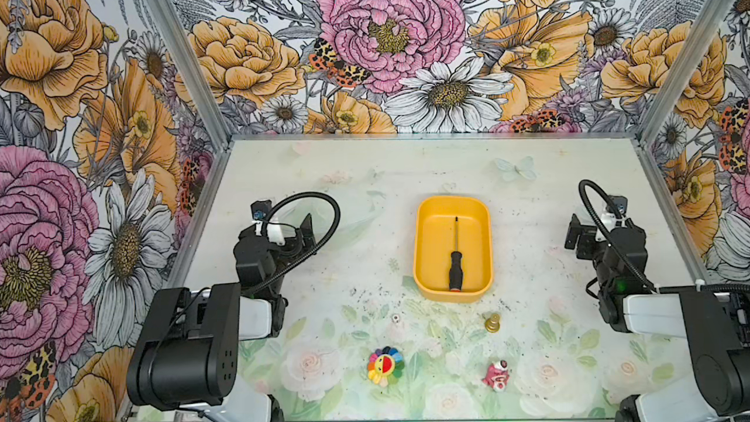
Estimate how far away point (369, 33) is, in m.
1.039
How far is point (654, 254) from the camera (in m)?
0.768
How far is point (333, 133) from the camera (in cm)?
128.4
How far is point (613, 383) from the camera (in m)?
0.831
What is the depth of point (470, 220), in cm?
105.0
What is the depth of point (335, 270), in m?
0.979
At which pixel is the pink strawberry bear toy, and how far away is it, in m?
(497, 376), 0.794 m
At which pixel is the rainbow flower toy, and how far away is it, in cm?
(385, 365), 83.5 cm
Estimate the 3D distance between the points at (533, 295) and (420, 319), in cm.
24.6
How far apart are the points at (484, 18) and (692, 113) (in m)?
0.559
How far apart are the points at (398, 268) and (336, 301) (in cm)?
14.9
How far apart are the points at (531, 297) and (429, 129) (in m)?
0.552
